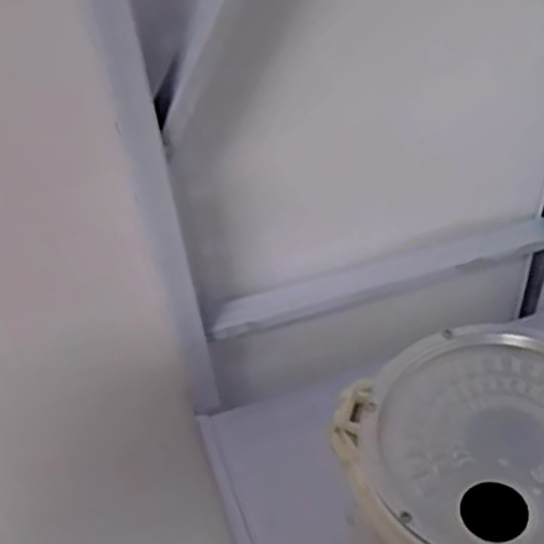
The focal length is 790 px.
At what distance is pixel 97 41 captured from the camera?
52.9 centimetres

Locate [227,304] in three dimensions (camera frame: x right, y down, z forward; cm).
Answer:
(-4.0, 3.1, 74.1)

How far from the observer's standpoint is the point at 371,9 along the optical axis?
591mm

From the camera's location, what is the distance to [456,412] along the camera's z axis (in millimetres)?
518

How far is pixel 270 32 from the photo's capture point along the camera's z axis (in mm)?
563

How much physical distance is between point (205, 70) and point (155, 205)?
0.146m

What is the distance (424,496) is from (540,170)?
399 mm

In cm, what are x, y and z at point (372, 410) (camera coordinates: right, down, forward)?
(6.7, 9.3, 52.3)

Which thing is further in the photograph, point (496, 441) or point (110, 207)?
point (110, 207)

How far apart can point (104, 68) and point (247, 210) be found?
0.627 feet

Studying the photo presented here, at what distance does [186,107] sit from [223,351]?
0.290 meters

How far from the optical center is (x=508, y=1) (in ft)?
2.058

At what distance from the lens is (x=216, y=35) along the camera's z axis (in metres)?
0.531

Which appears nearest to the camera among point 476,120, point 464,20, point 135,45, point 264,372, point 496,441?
point 496,441

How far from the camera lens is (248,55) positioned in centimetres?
56.5

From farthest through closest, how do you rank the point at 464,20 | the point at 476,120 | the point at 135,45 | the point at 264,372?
the point at 264,372 > the point at 476,120 > the point at 464,20 > the point at 135,45

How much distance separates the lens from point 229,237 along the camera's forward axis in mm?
712

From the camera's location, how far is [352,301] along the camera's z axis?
746mm

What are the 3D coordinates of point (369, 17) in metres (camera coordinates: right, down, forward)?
(0.072, -0.181, 0.597)

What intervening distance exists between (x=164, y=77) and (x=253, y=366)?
1.136ft

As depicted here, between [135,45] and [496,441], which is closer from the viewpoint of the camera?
[496,441]

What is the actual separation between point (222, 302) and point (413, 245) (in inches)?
7.62

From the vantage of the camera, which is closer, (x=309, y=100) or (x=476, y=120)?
(x=309, y=100)
